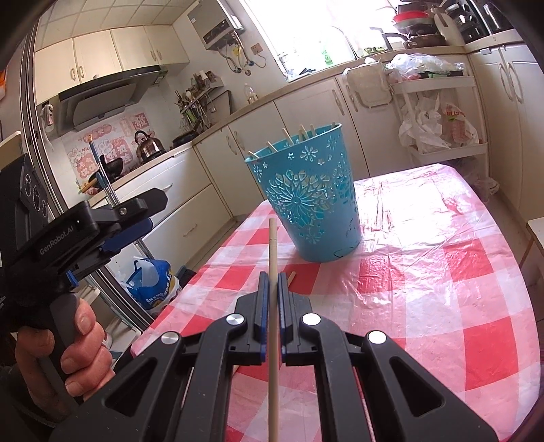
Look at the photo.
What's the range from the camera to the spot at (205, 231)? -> 149.5 cm
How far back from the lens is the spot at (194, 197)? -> 144.2 cm
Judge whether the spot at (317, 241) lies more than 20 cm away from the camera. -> yes
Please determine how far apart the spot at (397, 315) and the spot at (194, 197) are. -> 148.8 cm
